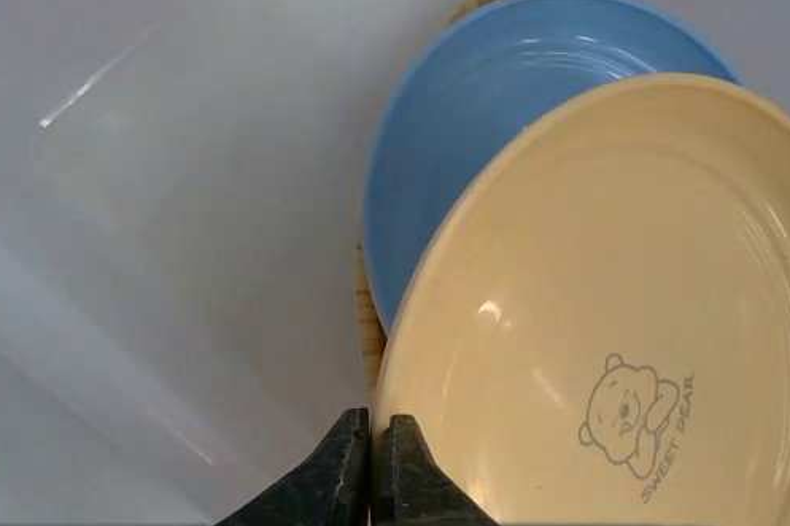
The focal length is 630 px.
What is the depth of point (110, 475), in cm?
26.0
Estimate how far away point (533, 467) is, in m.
0.177
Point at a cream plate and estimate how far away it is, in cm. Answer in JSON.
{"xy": [639, 339], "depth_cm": 19.1}
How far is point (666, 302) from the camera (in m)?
0.193
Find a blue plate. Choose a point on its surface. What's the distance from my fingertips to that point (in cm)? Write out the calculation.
Where the fingertips would meet: at (380, 427), depth ~ 14.9 cm
Blue plate: at (526, 53), depth ~ 24.8 cm
Forward = object depth - fingertip depth = 24.8 - 14.9 = 9.9 cm
Right of the fingertips ~ 5.5 cm
Down from the fingertips ~ -13.9 cm
Distance = sqrt(forward**2 + right**2 + down**2) = sqrt(9.9**2 + 5.5**2 + (-13.9)**2) = 17.9 cm
